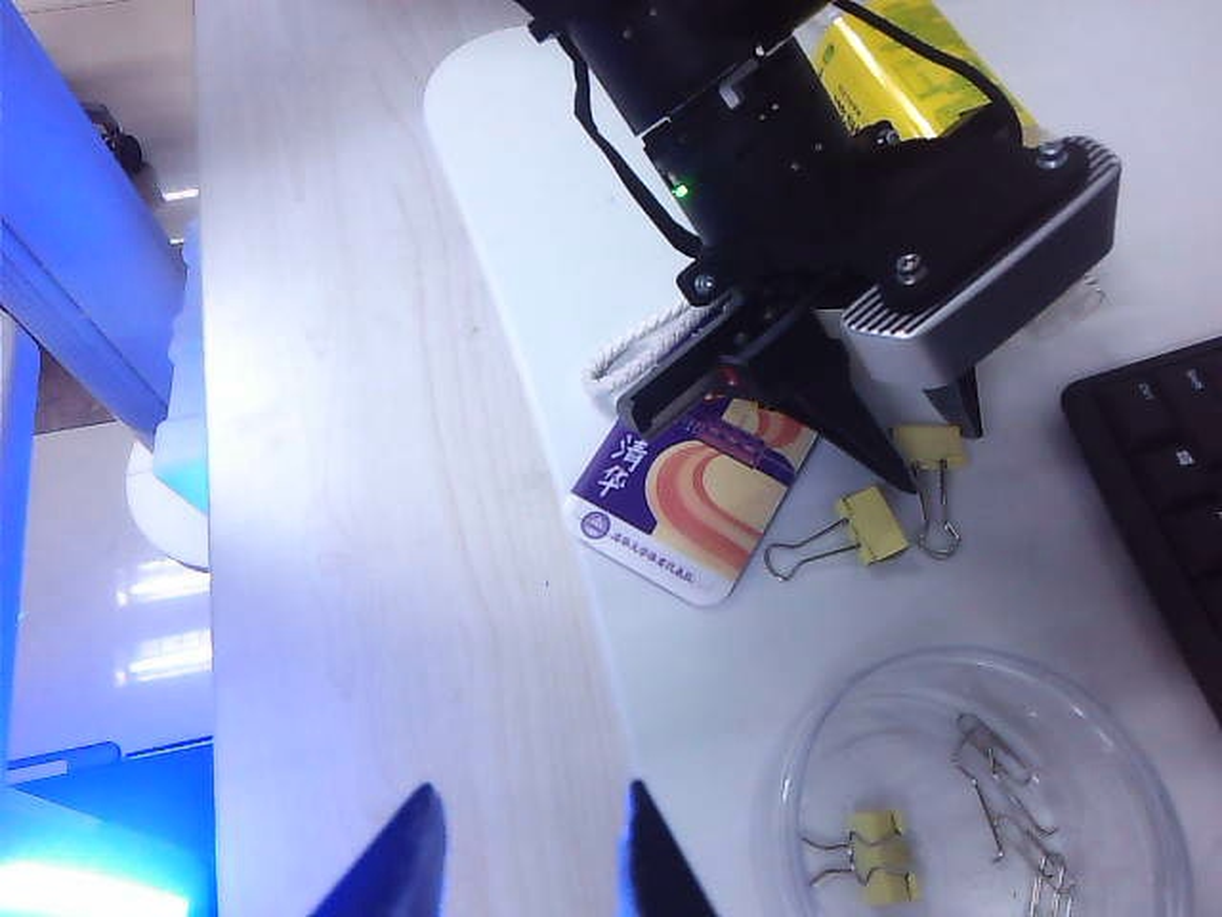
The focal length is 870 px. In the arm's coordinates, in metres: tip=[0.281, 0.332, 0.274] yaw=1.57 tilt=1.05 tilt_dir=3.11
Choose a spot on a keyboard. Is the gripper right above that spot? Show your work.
Keyboard: pixel (1142, 419)
Where the gripper would land: (566, 887)
Offset right in the image ≈ 0.202 m
Offset up in the image ≈ 0.153 m
Image right, in the arm's axes = (cos(yaw), sin(yaw)) = (cos(1.57), sin(1.57)) = (0.001, 1.000)
Image up, in the arm's axes = (-sin(yaw), cos(yaw)) = (-1.000, 0.001)
Move = offset right × image right + offset up × image up = 0.202 × (0.001, 1.000) + 0.153 × (-1.000, 0.001) = (-0.153, 0.202) m
New position = tip + move = (0.281, 0.332) + (-0.153, 0.202) = (0.128, 0.534) m
Length of the move = √((-0.153)² + 0.202²) = 0.253 m
Lined up (within 0.02 m)? 0.253 ≥ 0.02, so no
